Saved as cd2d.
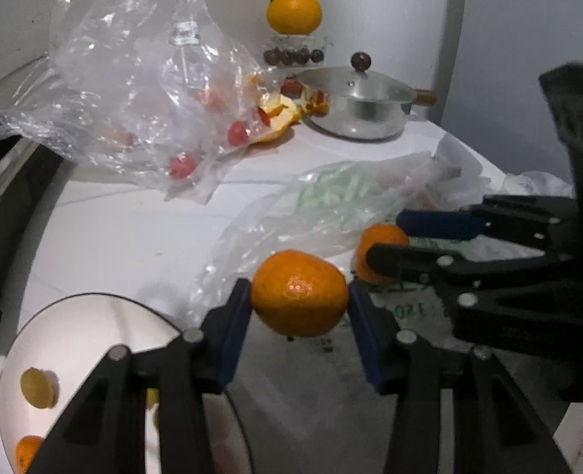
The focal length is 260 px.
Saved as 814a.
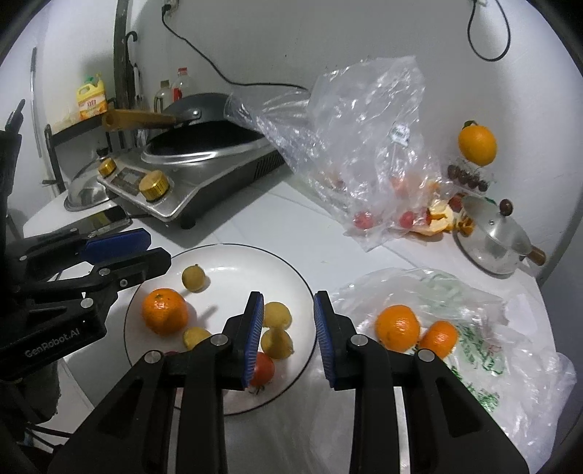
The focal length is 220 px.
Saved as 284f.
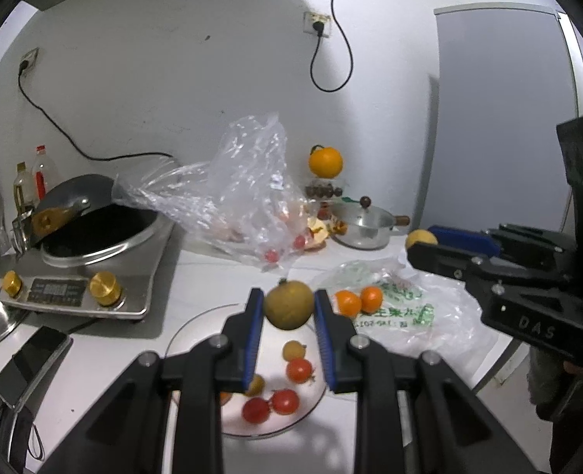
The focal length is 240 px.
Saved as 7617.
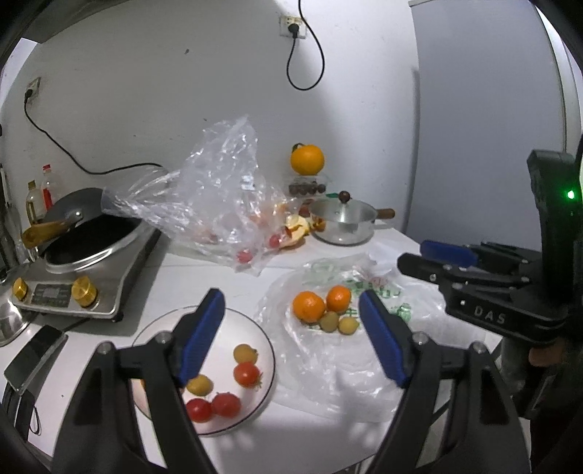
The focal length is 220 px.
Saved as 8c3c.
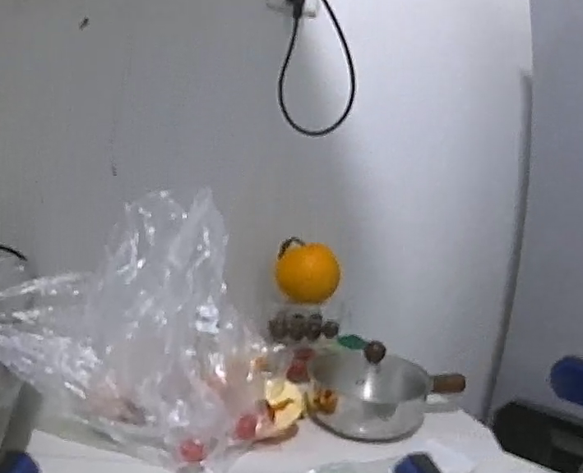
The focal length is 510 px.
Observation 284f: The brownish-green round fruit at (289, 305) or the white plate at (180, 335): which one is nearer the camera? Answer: It looks like the brownish-green round fruit is nearer.
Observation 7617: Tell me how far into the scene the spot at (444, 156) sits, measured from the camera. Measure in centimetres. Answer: I'd estimate 49.9 centimeters.
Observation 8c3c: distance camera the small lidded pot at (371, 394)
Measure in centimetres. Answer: It's 60.2 centimeters away.
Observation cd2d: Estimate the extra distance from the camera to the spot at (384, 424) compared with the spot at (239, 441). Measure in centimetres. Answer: The spot at (384, 424) sits 2.4 centimeters further back.
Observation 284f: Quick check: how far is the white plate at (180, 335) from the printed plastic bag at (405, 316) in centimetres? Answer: Looks like 31.9 centimeters.
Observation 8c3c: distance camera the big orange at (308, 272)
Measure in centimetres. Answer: I'd say 72.2 centimeters.
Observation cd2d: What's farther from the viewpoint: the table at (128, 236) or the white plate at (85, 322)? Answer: The table is more distant.
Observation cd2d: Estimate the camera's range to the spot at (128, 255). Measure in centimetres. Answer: 18.3 centimeters.
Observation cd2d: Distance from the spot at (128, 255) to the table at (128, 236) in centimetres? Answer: roughly 2.3 centimeters
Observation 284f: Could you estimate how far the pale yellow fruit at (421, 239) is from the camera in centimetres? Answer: Roughly 14.2 centimeters.
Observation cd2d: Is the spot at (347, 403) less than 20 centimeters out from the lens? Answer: yep
